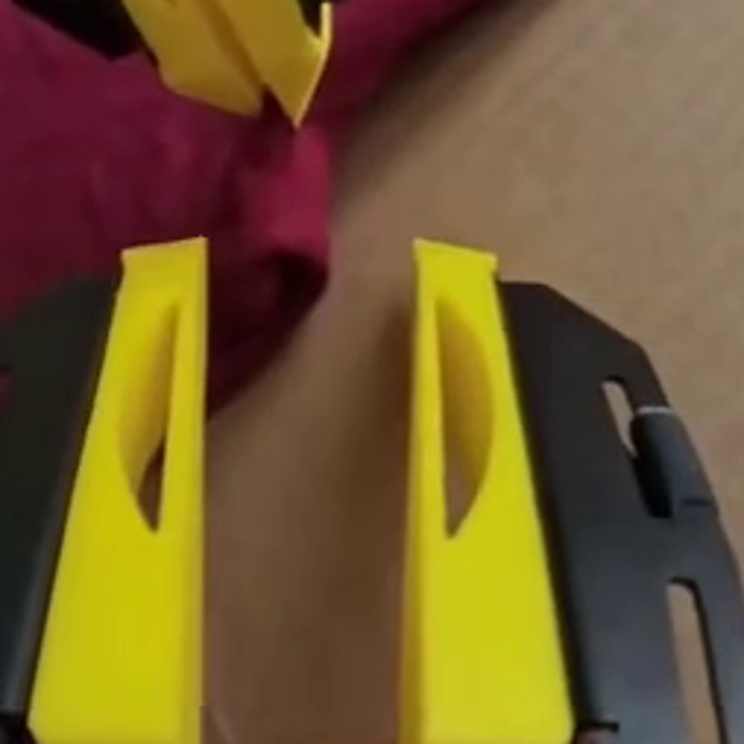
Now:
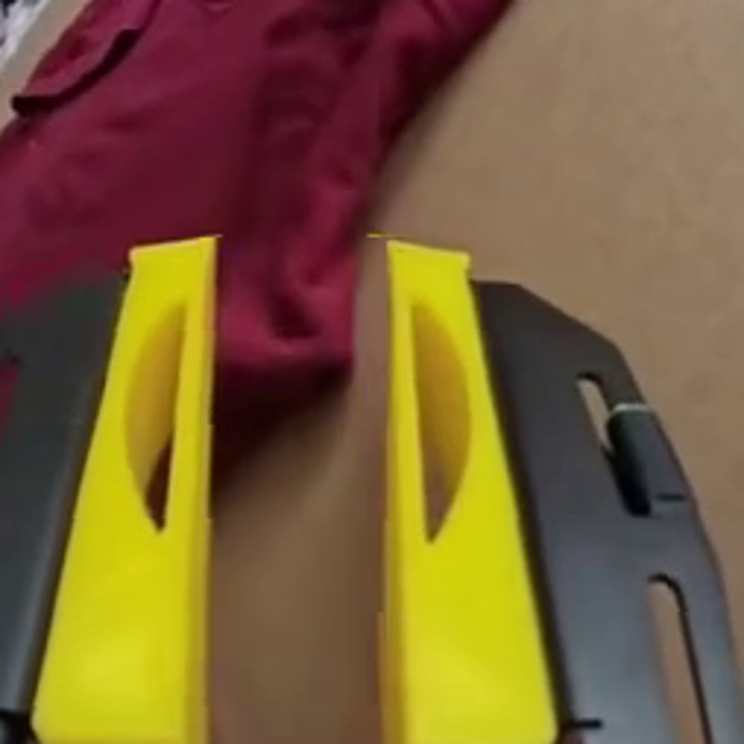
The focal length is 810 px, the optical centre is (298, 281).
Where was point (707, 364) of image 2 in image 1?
out of view
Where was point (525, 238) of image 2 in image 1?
[601, 197]
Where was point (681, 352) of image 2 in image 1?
out of view
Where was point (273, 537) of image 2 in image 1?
[261, 457]
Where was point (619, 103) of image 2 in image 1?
[726, 80]
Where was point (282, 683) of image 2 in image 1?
[258, 620]
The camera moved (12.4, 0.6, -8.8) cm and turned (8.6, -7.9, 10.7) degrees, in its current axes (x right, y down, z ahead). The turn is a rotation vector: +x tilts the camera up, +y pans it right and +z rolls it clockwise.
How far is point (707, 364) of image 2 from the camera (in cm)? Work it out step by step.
Match in image 1: out of view, so can't triangulate
Estimated depth ≈ 49.9 cm
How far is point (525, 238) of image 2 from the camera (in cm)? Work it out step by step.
Match in image 1: (601, 197)
Lens distortion: too large to triangulate
Estimated depth ≈ 67.5 cm
